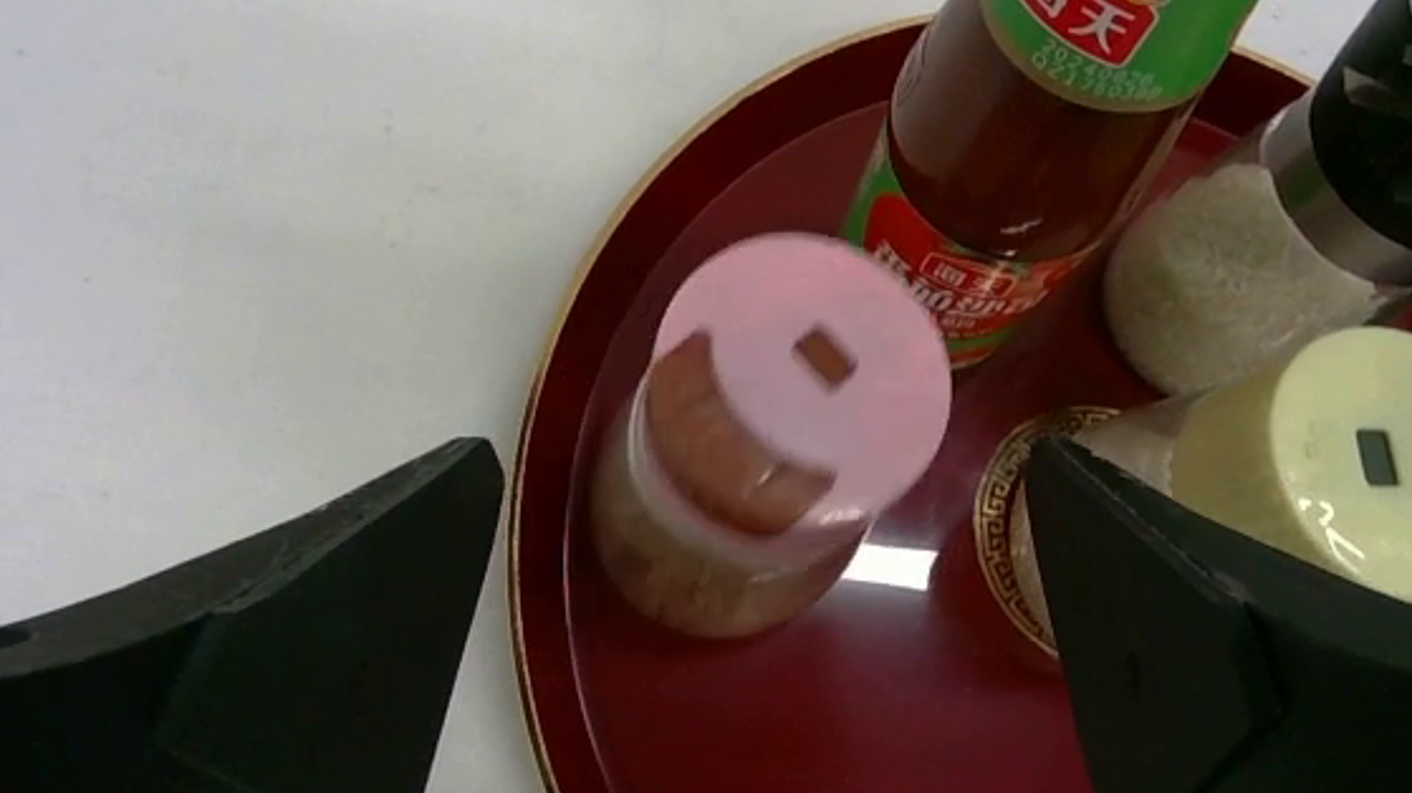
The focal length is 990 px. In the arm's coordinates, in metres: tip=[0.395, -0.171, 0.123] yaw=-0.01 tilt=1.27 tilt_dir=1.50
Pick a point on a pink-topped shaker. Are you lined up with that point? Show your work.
Pink-topped shaker: at (784, 415)
Going straight down, the gripper lands at: (758, 462)
Gap right in the image ≈ 0.004 m
Gap up in the image ≈ 0.006 m
Image right, in the arm's axes = (cos(yaw), sin(yaw)) = (cos(-0.01), sin(-0.01)) = (1.000, -0.010)
Image up, in the arm's axes = (-sin(yaw), cos(yaw)) = (0.010, 1.000)
Move = gap right × image right + gap up × image up = 0.004 × (1.000, -0.010) + 0.006 × (0.010, 1.000) = (0.004, 0.006) m
New position = tip + move = (0.395, -0.171) + (0.004, 0.006) = (0.399, -0.165) m
Length of the move = √(0.004² + 0.006²) = 0.007 m
Lined up (within 0.02 m)? 0.007 < 0.02, so yes
